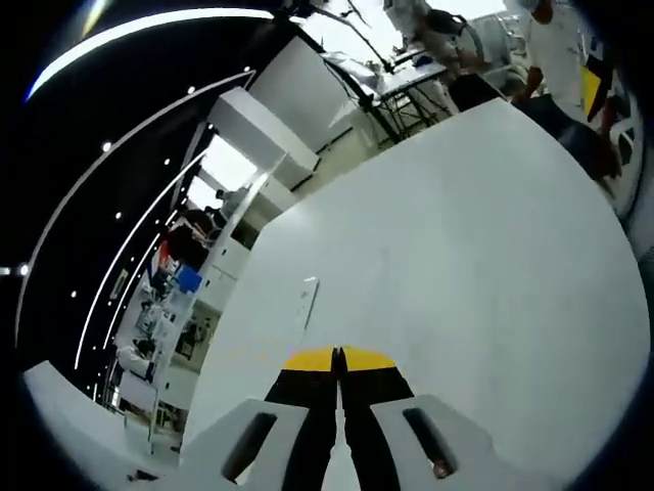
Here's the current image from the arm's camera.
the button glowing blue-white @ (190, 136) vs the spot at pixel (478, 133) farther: not in the image
